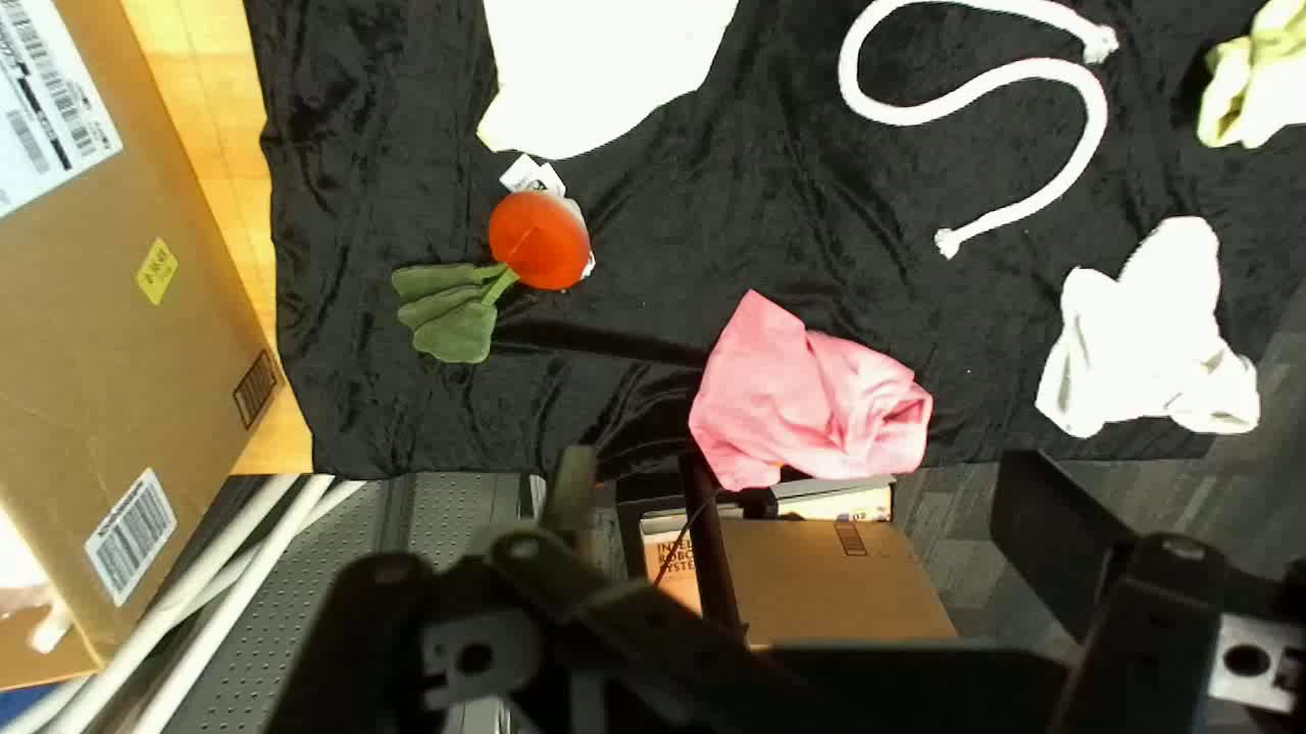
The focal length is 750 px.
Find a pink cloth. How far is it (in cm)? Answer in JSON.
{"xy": [809, 404], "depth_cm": 71.5}
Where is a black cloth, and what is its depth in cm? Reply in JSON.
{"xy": [782, 197], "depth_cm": 64.7}
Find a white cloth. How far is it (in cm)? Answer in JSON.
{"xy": [1145, 360], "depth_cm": 72.9}
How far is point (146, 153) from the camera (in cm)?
53.5
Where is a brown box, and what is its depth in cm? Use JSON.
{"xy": [138, 373], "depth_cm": 49.3}
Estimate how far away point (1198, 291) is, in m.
0.70
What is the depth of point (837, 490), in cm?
132.1
